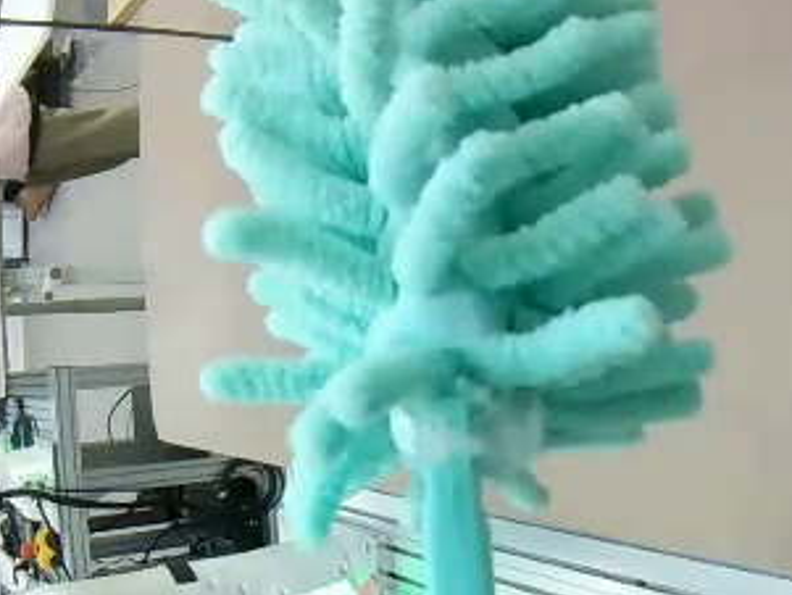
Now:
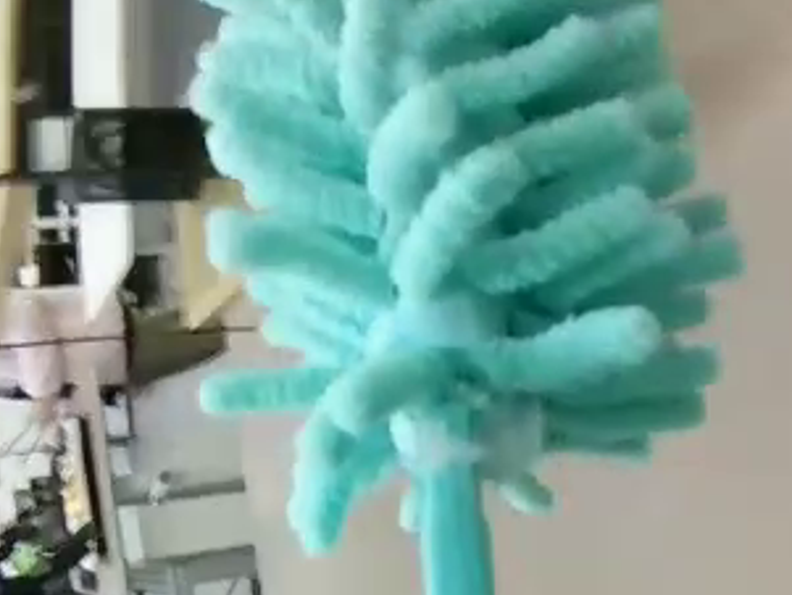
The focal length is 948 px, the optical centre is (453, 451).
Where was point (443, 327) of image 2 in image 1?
moved
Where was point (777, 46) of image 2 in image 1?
out of view
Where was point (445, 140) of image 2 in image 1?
moved
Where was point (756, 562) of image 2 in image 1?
hidden
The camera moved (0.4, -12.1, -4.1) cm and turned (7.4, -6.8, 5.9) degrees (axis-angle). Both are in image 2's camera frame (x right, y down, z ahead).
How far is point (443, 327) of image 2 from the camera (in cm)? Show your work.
Same point in image 1: it moved, so can't triangulate
Depth ≈ 12.9 cm
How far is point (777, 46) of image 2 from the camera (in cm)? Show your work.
Same point in image 1: out of view, so can't triangulate
Depth ≈ 42.8 cm
